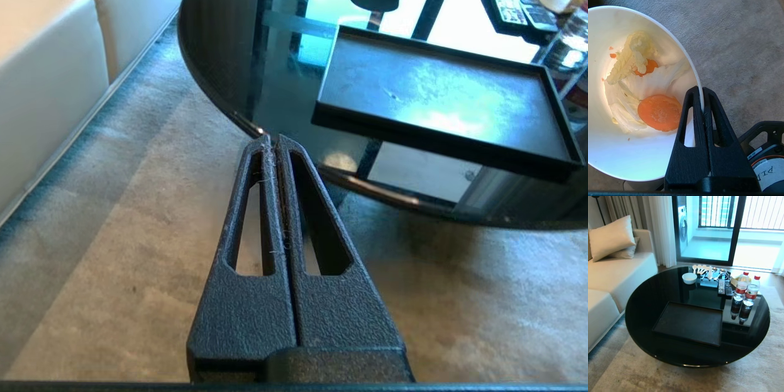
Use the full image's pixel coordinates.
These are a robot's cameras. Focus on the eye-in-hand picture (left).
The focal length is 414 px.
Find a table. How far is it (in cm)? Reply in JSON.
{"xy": [238, 52], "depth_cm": 68.6}
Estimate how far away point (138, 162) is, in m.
1.10
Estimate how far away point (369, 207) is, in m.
1.03
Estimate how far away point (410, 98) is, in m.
0.62
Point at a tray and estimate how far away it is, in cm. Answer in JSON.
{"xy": [439, 96], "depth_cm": 62.4}
